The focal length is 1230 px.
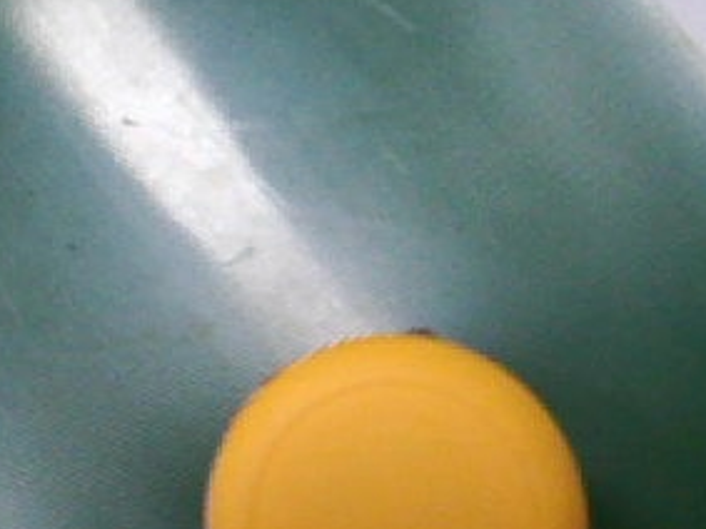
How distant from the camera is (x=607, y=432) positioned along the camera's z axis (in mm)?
195

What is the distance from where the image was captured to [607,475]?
0.635 ft

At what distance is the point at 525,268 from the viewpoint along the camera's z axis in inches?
7.85

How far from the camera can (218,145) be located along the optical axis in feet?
0.670

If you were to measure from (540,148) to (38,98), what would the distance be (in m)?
0.084

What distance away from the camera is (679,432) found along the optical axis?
0.636 feet

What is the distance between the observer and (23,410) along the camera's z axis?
19.9 cm

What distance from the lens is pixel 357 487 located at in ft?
0.426

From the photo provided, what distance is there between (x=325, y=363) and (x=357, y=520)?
0.018 m

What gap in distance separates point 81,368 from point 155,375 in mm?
12

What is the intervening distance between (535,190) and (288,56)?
47mm

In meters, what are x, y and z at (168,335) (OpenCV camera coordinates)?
(-0.030, 0.012, 0.200)

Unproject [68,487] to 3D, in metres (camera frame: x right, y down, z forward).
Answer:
(-0.046, 0.036, 0.197)

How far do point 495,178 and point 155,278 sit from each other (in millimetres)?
58

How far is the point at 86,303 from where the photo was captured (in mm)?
201

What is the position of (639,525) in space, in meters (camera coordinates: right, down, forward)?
(0.045, 0.041, 0.192)

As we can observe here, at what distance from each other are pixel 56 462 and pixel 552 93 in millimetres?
101

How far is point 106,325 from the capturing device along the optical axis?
0.201 meters
